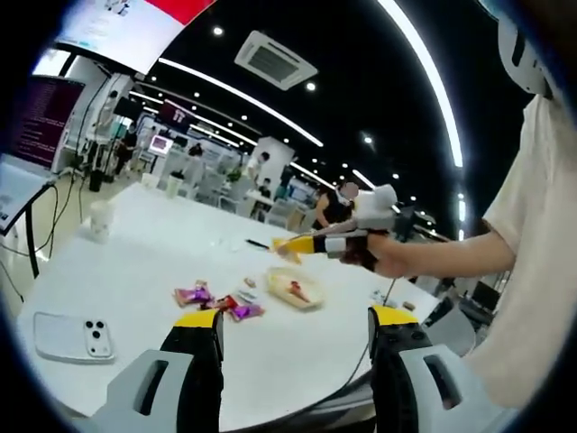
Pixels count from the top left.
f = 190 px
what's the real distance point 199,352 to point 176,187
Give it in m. 1.000 m
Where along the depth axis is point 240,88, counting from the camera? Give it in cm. 307.8 cm
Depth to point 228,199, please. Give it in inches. 98.2 in
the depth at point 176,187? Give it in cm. 85.5 cm
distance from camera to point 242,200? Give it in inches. 118.0 in
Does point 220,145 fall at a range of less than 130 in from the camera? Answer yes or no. no
